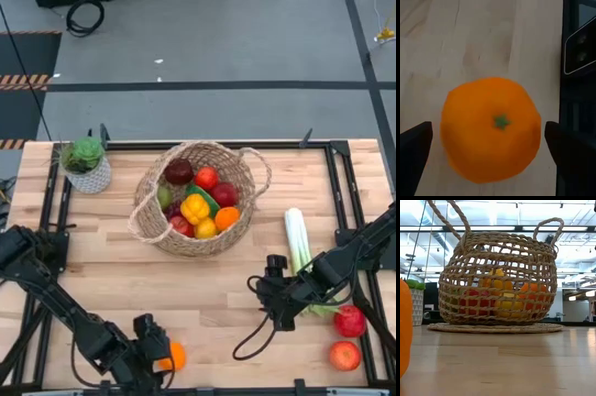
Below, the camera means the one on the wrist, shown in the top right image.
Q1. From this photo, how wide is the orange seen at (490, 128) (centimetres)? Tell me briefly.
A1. The estimated width of the orange seen at (490, 128) is 6.9 cm.

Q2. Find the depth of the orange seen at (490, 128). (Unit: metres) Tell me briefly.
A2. Relative to the camera, the orange seen at (490, 128) sits at a depth of 0.108 m.

